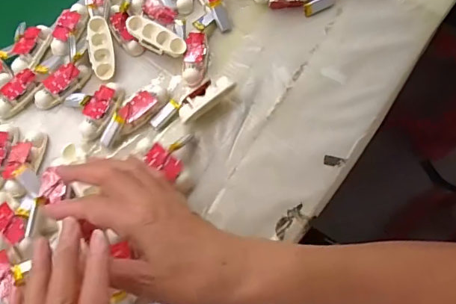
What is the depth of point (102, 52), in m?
0.445
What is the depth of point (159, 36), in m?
0.438
